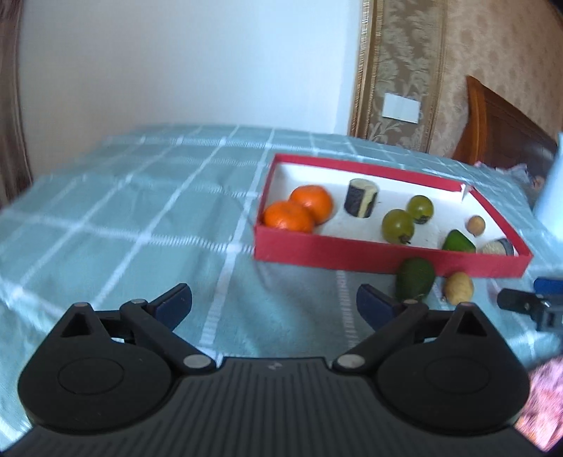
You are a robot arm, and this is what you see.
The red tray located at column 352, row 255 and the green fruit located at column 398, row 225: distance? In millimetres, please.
64
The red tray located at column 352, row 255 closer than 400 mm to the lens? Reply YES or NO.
YES
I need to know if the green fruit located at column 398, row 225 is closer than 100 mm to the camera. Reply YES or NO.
NO
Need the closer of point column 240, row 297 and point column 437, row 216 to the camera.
point column 240, row 297
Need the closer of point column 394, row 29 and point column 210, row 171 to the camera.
point column 210, row 171
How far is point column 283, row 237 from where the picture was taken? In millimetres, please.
192
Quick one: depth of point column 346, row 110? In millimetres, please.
801
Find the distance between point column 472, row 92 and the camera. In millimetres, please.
812
